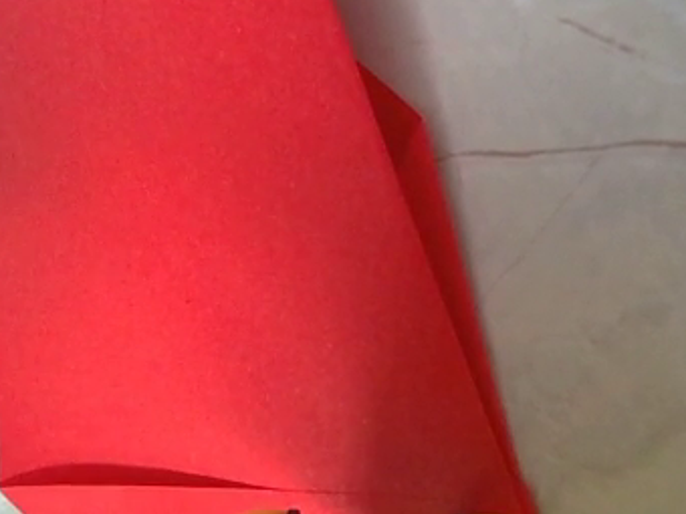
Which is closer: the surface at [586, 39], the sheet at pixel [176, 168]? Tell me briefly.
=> I'd say the surface at [586, 39].
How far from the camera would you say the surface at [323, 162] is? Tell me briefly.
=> Roughly 8 centimetres.
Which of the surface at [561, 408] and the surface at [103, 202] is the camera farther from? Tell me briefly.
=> Farther: the surface at [103, 202]
